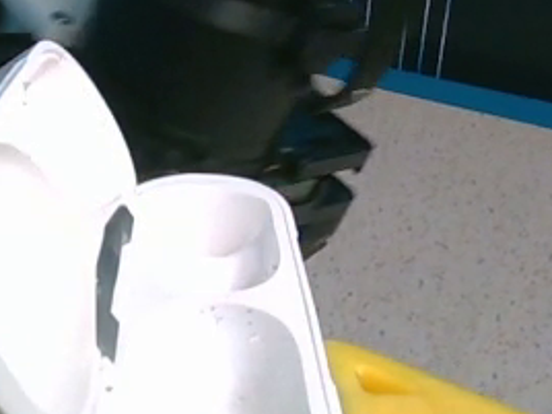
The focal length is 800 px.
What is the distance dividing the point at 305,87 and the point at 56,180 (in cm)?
11.4

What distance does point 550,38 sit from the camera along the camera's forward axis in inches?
27.33

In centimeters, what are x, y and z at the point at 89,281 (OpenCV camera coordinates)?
(-1.6, 0.6, 7.0)

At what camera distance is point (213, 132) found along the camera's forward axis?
17.2 cm

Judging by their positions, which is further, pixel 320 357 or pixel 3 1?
pixel 3 1

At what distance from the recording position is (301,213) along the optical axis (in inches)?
8.44

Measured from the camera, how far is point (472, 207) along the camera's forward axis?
1.823 ft

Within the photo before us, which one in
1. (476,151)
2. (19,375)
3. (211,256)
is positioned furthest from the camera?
(476,151)

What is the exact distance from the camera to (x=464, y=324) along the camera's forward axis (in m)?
0.457

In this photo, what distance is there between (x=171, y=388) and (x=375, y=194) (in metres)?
0.505

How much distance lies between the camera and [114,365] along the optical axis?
66 millimetres

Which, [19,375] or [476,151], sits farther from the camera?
[476,151]

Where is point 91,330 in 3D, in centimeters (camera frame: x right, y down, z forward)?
(-1.5, 1.0, 6.6)

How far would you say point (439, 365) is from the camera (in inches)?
16.83

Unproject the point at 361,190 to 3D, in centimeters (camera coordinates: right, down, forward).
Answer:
(5.8, -1.3, 56.9)

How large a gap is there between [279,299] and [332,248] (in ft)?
1.418

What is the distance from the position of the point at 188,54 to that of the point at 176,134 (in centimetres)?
1.9

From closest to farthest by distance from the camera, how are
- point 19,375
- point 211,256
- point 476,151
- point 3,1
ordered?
point 19,375
point 211,256
point 3,1
point 476,151

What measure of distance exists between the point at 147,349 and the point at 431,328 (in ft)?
1.304

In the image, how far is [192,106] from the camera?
0.549 ft

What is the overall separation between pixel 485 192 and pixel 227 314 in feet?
1.714

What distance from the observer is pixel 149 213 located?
0.091 meters
